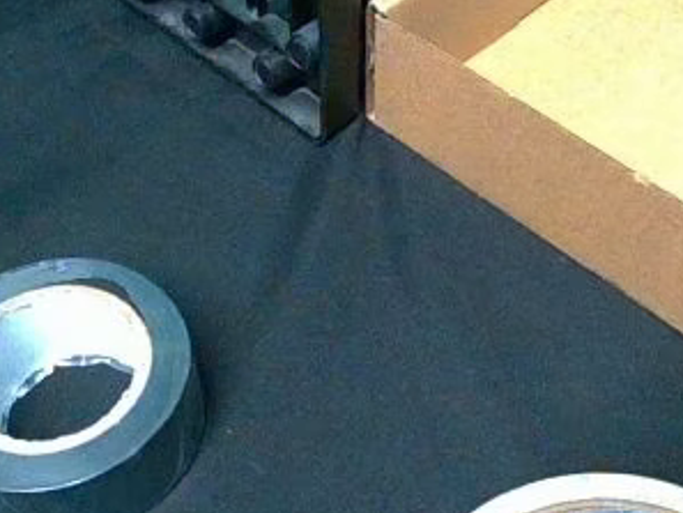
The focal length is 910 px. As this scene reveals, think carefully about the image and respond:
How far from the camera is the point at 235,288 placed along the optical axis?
236mm

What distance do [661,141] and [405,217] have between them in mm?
82

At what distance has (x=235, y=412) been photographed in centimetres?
21.1

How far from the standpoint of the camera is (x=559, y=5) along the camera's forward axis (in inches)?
12.21

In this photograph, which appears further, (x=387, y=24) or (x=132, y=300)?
(x=387, y=24)

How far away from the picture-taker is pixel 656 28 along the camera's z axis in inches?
11.88

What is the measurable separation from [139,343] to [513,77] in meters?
0.152

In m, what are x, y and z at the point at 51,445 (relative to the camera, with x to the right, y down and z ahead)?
(-0.057, 0.038, 0.178)

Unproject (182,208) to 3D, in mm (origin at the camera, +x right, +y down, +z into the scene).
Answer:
(-44, -13, 255)

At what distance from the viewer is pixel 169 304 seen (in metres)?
0.202

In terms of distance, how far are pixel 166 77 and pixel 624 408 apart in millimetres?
171

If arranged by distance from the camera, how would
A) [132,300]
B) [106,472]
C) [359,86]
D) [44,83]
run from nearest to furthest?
1. [106,472]
2. [132,300]
3. [359,86]
4. [44,83]

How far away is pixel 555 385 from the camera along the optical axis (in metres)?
0.214

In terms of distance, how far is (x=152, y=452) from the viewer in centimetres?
18.4

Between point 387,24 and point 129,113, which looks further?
point 129,113

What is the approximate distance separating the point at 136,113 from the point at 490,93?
0.361 ft

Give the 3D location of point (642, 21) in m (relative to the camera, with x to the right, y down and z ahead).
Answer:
(0.099, -0.076, 0.304)

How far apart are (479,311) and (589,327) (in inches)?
1.10

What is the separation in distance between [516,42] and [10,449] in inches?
7.93

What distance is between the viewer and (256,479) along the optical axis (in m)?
0.200

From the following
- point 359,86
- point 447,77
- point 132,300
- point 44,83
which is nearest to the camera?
point 132,300

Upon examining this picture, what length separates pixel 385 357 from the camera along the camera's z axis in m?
0.221

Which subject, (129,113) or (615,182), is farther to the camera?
(129,113)
